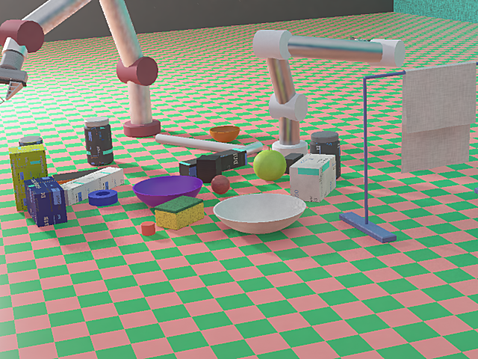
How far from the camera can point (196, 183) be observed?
6.072ft

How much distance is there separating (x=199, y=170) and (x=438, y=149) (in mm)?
582

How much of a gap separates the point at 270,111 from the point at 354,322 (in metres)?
0.98

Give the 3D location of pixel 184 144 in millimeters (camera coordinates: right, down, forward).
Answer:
(-148, -95, 2307)

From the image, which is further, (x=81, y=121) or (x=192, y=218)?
(x=81, y=121)

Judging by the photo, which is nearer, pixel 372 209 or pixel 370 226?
pixel 370 226

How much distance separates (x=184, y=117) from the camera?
2707 mm

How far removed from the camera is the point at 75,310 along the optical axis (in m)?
1.32

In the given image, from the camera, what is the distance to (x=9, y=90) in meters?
2.15

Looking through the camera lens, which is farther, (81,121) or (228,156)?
(81,121)

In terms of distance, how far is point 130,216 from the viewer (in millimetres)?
1758

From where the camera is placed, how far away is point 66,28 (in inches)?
202.25

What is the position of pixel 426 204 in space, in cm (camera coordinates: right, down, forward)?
(38.5, 5.1, 172.8)

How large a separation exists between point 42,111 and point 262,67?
1.09 m

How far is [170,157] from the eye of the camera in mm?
2220

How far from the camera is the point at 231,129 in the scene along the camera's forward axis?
2394 millimetres

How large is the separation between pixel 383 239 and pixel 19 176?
80.1 centimetres

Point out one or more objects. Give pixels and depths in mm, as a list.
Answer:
- ball (220, 185): 1850 mm
- box (313, 177): 1770 mm
